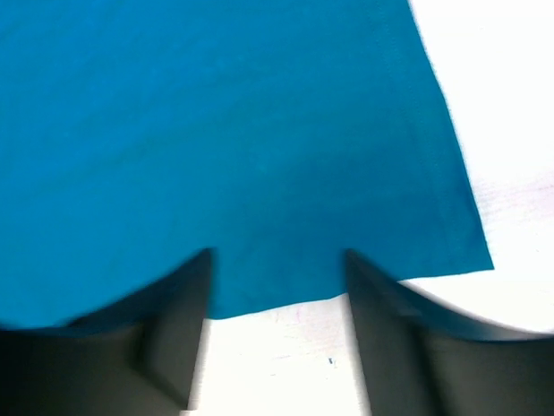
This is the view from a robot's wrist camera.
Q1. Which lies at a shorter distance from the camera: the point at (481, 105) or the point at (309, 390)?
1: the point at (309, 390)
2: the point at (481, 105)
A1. 2

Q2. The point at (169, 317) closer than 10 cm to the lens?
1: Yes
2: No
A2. 1

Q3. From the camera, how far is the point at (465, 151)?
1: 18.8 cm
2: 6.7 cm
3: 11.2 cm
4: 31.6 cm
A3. 1

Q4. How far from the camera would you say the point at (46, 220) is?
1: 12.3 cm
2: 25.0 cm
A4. 2

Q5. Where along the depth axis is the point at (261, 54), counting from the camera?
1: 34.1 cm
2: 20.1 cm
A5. 2

